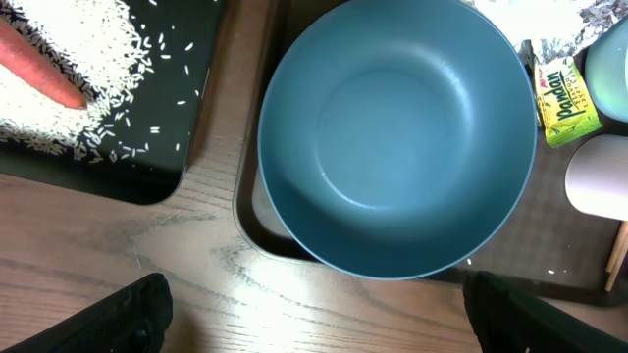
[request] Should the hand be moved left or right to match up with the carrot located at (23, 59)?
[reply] Left.
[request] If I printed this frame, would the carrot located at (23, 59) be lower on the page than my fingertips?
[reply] No.
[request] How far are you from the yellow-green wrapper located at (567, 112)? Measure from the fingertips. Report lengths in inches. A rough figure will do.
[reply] 11 in.
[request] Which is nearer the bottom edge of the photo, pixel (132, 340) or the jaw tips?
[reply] Pixel (132, 340).
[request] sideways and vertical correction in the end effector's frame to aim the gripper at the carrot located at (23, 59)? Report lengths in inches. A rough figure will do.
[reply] Left 8 in, up 2 in.
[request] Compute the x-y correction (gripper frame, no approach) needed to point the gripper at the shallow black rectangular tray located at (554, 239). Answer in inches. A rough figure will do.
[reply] Right 9 in, down 5 in.
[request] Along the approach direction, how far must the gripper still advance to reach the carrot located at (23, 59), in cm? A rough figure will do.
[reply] 15 cm.
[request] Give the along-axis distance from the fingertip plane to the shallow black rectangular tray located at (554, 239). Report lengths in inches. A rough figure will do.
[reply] 7 in.
